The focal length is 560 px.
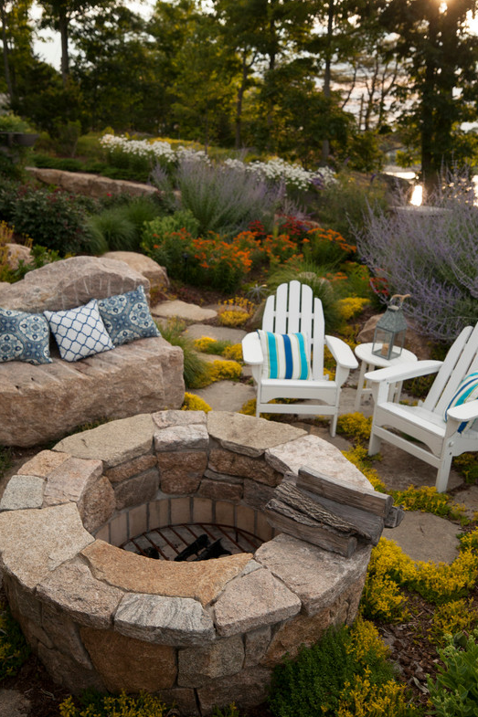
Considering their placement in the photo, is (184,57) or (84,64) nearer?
(184,57)

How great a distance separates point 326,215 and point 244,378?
4297 millimetres

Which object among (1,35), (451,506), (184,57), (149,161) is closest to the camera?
(451,506)

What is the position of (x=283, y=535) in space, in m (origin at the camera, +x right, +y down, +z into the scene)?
(0.21, 0.80, 2.57)

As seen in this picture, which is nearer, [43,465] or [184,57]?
[43,465]

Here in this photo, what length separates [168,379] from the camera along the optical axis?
4446 millimetres

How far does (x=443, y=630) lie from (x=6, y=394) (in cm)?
294

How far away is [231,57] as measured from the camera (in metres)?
14.4

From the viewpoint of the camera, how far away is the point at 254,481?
321cm

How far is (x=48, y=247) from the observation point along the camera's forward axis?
23.3 feet

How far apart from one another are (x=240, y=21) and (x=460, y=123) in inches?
227

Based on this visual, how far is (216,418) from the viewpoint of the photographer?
3.44m

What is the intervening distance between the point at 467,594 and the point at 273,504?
3.76 feet

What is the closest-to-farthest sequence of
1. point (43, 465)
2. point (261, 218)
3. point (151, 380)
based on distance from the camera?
point (43, 465), point (151, 380), point (261, 218)

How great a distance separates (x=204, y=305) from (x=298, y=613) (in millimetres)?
5152

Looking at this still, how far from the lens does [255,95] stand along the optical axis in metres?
14.8

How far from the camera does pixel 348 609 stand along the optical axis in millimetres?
2544

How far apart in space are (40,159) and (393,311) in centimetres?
963

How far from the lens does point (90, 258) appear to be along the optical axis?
4.75 metres

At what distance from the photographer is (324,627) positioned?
7.87ft

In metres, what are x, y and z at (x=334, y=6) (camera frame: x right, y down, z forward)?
(2.10, -7.76, 11.97)

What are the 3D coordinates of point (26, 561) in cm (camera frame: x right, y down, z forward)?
(-87, 83, 235)

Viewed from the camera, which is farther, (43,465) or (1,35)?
(1,35)
